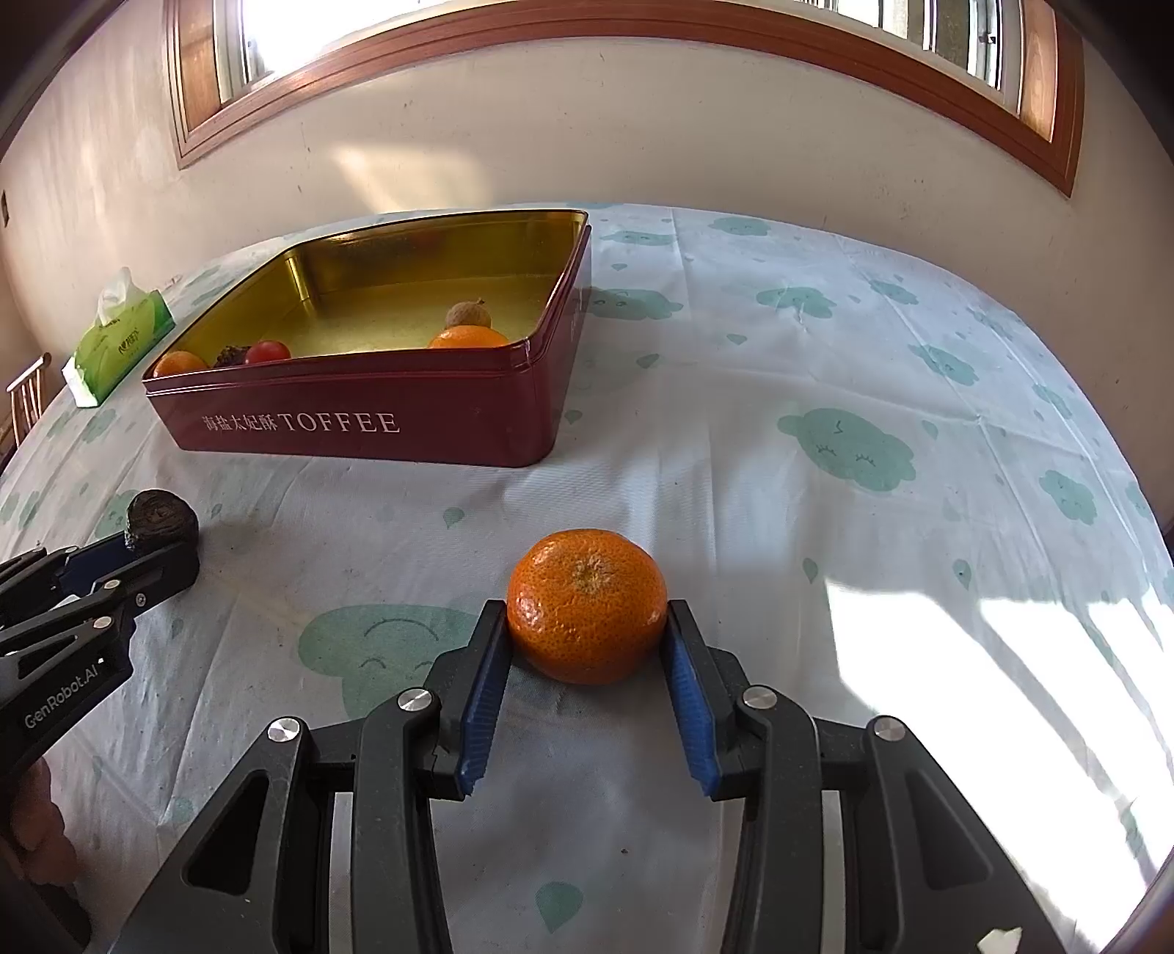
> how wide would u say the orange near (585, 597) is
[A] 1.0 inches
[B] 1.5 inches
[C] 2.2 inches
[B] 1.5 inches
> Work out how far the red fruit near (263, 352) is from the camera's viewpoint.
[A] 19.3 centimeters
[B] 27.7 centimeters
[A] 19.3 centimeters
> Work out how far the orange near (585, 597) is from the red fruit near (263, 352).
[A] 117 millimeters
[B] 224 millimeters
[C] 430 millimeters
[B] 224 millimeters
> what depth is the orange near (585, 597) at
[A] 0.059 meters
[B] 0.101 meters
[B] 0.101 meters
